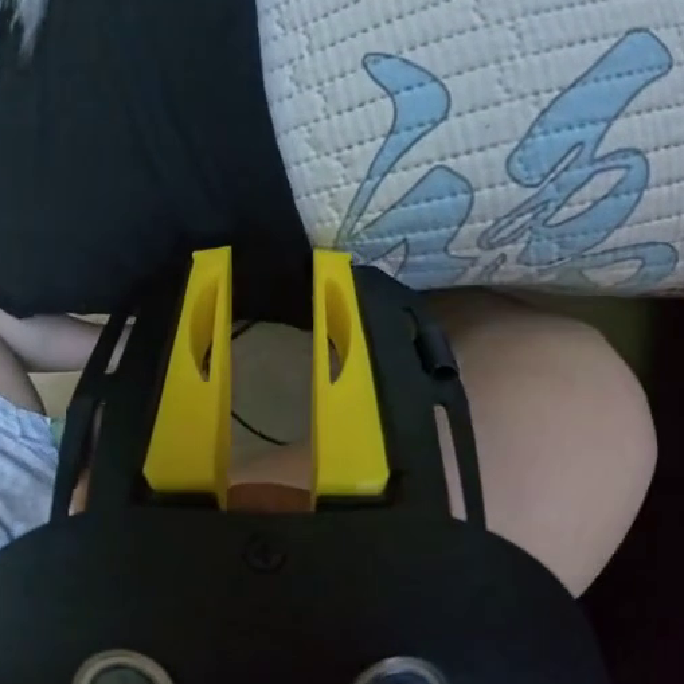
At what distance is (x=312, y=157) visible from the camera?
13.4 cm

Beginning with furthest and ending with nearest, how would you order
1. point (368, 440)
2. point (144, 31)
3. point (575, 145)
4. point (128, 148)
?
point (128, 148) → point (144, 31) → point (575, 145) → point (368, 440)

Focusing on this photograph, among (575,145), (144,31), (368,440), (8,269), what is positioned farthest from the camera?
(8,269)

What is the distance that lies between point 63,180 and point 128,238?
77mm

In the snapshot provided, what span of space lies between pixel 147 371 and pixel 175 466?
0.023 meters

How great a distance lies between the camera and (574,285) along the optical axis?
0.522ft

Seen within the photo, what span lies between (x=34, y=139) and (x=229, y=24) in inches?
7.96

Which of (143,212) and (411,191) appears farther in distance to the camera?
(143,212)

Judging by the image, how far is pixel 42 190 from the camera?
0.211 meters

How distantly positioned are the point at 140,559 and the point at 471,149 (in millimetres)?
140

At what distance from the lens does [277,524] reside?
54 millimetres

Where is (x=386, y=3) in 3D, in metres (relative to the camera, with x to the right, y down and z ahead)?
(0.022, -0.118, 0.100)

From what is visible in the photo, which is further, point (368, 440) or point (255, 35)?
point (255, 35)

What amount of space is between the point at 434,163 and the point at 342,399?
9.2cm

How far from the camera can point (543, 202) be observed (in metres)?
0.121

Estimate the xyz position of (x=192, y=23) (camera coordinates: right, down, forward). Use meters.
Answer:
(-0.065, -0.145, 0.123)

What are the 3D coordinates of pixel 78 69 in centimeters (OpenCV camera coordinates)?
(-16.2, -16.6, 15.5)

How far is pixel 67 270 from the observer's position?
243 millimetres

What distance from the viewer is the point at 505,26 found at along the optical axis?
92 mm

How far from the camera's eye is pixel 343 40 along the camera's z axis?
0.110 meters

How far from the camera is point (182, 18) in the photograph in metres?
0.123

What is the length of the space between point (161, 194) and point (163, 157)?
0.020 meters
